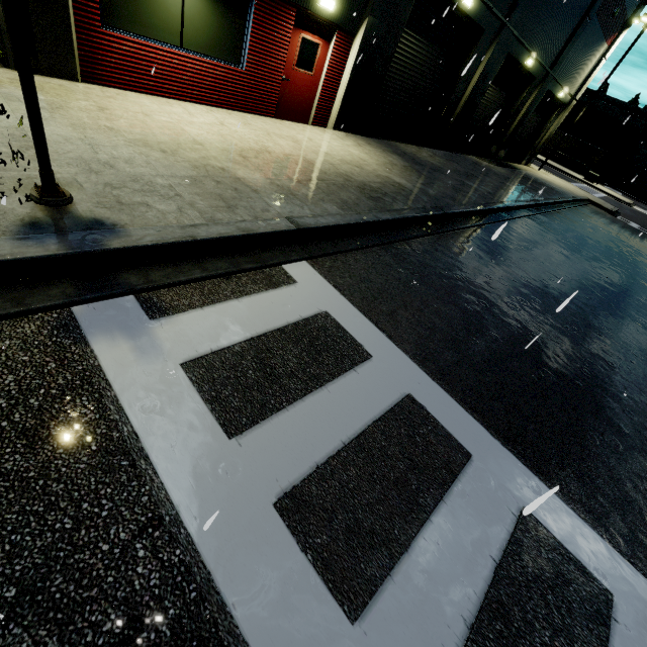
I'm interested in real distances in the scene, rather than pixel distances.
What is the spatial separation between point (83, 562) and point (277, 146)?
787 cm

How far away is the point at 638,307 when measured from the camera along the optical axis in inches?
351

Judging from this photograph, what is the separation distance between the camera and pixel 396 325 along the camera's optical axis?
4.38 metres

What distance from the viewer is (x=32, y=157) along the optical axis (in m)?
3.86

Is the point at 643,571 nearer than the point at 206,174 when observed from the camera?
Yes

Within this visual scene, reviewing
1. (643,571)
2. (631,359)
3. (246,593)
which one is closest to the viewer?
(246,593)

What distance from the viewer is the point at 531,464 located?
3379mm

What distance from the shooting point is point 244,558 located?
2004mm

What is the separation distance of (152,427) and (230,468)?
66 centimetres

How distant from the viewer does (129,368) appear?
2645 mm

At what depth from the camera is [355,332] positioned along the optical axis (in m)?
3.97

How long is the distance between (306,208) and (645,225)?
117 ft

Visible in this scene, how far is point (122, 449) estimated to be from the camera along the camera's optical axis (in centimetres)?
221

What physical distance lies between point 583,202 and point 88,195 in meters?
29.9

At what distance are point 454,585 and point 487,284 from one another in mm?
5476

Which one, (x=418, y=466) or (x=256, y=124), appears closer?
(x=418, y=466)

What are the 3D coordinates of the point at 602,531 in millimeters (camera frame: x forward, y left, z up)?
(3070, -2643, -1972)

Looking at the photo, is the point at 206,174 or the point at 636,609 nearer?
the point at 636,609

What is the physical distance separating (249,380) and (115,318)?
134 centimetres

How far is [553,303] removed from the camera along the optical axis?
694cm

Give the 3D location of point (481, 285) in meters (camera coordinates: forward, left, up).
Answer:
(6.33, -3.10, 0.74)

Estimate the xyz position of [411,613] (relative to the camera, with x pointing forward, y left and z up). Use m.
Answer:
(2.09, -0.57, -1.87)

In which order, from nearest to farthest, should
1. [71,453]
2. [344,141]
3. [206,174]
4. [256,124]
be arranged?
[71,453] → [206,174] → [256,124] → [344,141]
